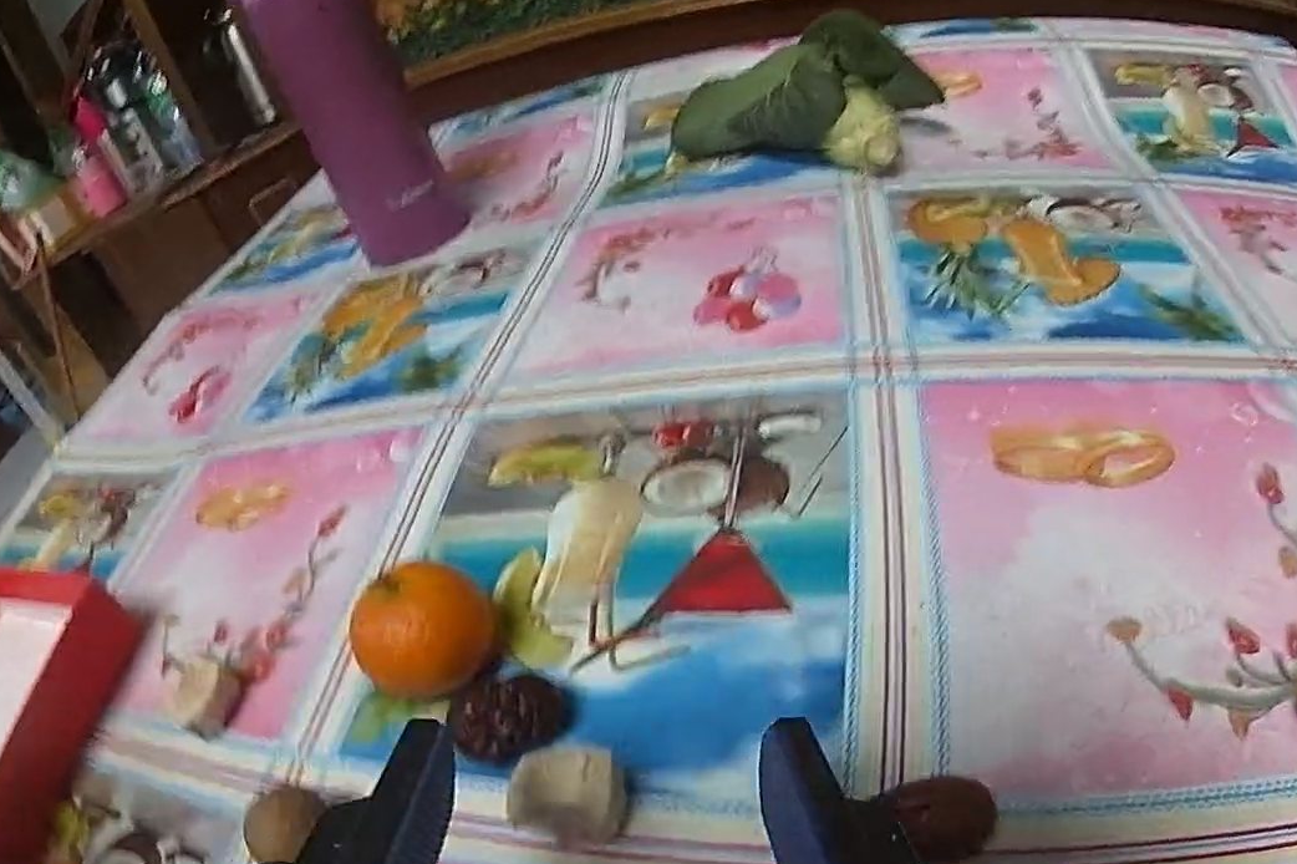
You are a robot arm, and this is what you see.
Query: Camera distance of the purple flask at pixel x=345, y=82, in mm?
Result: 327 mm.
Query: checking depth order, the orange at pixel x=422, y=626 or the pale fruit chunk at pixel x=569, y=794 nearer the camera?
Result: The pale fruit chunk.
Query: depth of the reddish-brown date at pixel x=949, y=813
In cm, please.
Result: 12.3 cm.
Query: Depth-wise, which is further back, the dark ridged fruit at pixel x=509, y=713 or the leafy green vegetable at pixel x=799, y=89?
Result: The leafy green vegetable.
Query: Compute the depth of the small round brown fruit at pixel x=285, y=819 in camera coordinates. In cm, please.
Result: 15.7 cm.
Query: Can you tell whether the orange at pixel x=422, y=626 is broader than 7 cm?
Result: Nope.
